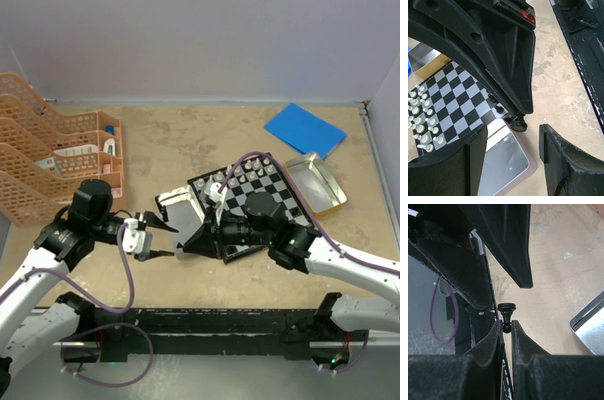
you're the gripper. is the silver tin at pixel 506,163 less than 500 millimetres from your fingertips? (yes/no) yes
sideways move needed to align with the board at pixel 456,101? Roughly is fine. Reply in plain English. That's 165 millimetres left.
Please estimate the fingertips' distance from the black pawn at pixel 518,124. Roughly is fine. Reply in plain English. Around 8 millimetres to the black pawn at pixel 518,124.
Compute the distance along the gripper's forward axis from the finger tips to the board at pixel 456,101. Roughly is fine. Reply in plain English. Around 213 millimetres to go.
